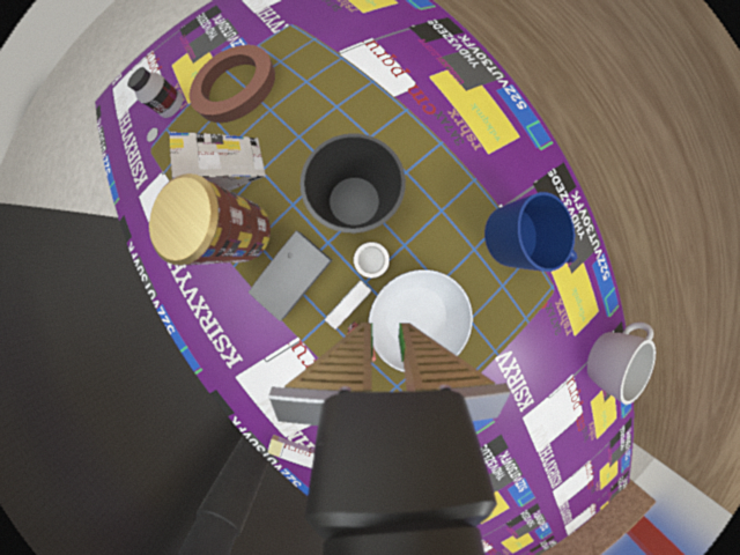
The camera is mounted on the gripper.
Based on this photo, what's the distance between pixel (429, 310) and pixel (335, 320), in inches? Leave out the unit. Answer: 3.9
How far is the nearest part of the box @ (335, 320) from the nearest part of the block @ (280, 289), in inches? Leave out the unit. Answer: 1.3
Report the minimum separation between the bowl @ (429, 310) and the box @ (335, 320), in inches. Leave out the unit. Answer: 0.4
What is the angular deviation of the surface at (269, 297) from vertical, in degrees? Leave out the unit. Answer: 90
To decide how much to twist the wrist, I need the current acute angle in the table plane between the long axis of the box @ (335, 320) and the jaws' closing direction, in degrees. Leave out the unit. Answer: 48
